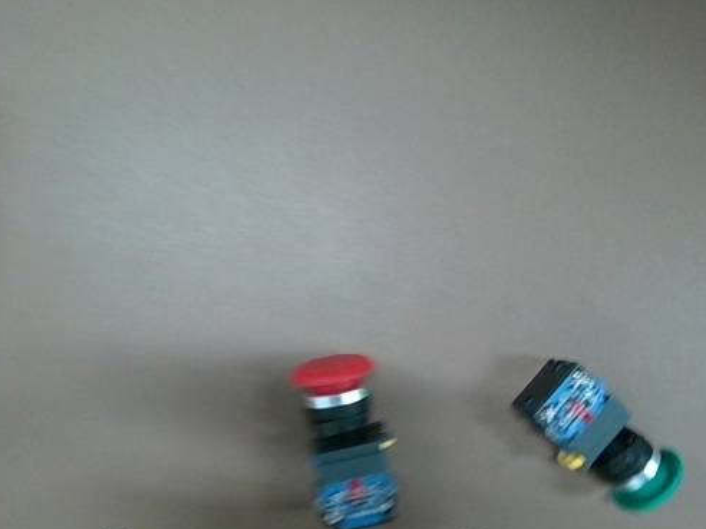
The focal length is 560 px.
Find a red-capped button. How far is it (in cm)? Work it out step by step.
Location: (333, 374)
Opposite edges: (292, 383), (374, 366)
Size in the image = √((374 − 292)² + (383 − 366)²) = 84 px
Actual size ≈ 3.8 cm
Distance from the camera = focal length × actual size / size in the image = 560 × 3.8 / 84 = 25.3 cm
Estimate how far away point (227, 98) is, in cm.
26.5
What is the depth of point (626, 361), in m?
0.29
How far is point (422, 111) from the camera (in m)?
0.27
